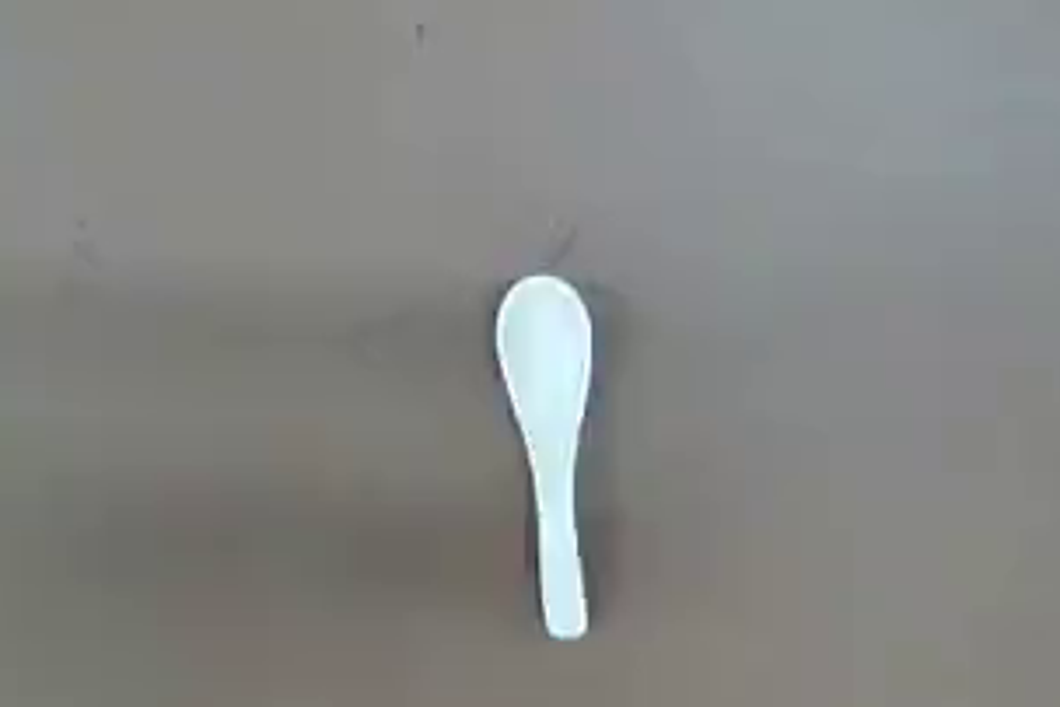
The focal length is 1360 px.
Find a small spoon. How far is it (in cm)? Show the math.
Location: (540, 316)
Edges: (543, 278), (543, 621)
Span in the image = 621 - 278 = 343 px
True span ≈ 14.0 cm
Depth = focal length × true span / span in the image = 1360 × 14.0 / 343 = 55.5 cm
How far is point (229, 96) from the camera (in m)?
0.52
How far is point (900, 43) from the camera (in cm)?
51.0
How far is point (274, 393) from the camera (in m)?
0.54
